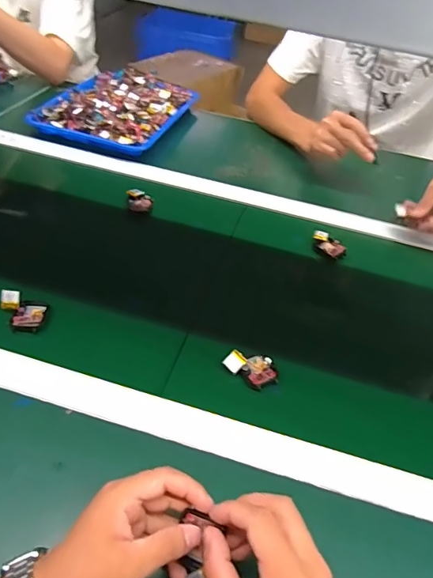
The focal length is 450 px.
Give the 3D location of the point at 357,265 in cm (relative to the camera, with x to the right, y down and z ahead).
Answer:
(27.8, -4.8, 87.5)

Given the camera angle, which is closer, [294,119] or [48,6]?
[294,119]

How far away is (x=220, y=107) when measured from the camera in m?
2.340

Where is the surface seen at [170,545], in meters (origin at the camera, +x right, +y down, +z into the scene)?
(-0.033, 0.183, 0.322)

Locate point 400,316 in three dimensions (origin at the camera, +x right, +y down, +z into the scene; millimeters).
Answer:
(387, 56, 934)

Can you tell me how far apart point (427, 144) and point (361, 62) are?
25.3cm

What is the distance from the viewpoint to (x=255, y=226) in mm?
697

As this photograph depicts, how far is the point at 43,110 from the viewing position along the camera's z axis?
82.5 cm

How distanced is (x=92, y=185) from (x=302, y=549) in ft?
3.767

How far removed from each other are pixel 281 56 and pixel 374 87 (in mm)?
203

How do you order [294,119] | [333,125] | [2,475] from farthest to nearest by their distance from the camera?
[294,119] > [333,125] > [2,475]

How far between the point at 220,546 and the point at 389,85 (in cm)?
91.0

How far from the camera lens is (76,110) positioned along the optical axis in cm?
82.3

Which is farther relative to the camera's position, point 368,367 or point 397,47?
point 368,367

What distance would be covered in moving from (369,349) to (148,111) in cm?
67.7

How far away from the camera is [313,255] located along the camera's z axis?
2.225 ft

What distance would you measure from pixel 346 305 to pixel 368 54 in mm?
518

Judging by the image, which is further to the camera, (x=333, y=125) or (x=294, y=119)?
(x=294, y=119)

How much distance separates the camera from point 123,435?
1.517 ft

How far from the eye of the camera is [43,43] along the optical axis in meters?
0.919

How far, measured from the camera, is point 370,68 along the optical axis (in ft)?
2.929

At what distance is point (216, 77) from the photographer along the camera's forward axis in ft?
7.511

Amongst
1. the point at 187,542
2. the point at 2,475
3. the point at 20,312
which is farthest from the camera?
the point at 20,312
